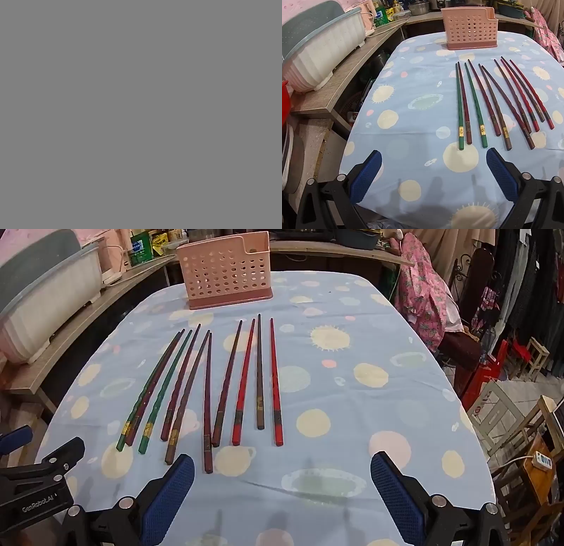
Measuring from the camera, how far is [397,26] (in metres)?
0.568

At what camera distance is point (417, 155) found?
20.0 cm

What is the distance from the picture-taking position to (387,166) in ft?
0.649

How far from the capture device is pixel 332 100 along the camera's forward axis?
0.852 feet

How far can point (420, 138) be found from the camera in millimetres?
218

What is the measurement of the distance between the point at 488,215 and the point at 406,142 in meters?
0.179

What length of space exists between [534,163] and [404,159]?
216mm

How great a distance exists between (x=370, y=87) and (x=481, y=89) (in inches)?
23.43

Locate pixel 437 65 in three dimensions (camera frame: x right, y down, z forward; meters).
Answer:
(0.040, -0.138, 0.339)

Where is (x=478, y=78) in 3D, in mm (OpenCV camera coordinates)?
(127, -84, 270)

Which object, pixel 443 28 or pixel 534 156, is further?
pixel 443 28

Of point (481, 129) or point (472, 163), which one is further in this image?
point (481, 129)

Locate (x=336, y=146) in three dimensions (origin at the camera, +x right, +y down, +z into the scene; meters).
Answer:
(-0.285, 0.103, 0.339)

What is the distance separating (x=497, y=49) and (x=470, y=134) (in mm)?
335

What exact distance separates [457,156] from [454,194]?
59mm

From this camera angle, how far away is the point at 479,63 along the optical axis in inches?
12.12

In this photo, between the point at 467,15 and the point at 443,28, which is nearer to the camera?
the point at 467,15

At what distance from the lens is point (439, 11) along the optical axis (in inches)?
33.23

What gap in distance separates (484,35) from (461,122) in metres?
0.330

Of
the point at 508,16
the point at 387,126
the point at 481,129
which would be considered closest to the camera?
the point at 481,129

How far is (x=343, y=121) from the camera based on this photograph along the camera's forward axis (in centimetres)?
35.3

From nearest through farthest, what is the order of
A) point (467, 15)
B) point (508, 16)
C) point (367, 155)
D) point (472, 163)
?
point (472, 163)
point (367, 155)
point (467, 15)
point (508, 16)

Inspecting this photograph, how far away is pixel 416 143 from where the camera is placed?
0.702 feet
